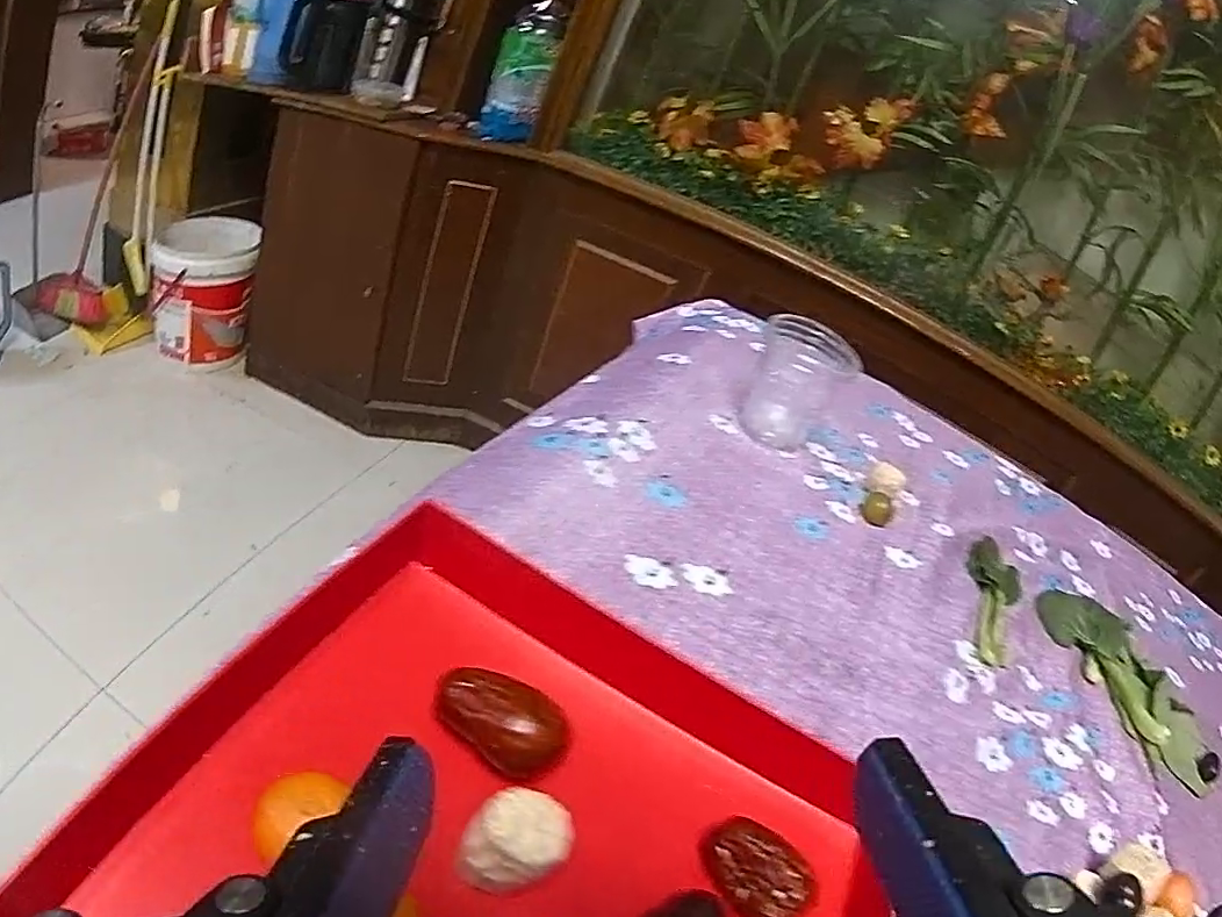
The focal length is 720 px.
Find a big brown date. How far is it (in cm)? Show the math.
Pixel: (503, 717)
Edge pixels: (451, 670), (553, 763)
Apparent span = √((553 − 451)² + (763 − 670)²) = 138 px
True span ≈ 4.7 cm
Depth = focal length × true span / apparent span = 720 × 4.7 / 138 = 24.5 cm
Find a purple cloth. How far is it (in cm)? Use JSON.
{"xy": [728, 549], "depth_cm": 41.1}
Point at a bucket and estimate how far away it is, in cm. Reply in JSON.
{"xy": [206, 256], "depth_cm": 138.9}
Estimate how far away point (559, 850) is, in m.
0.196
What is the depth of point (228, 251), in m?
1.458
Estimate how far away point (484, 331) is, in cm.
153.2
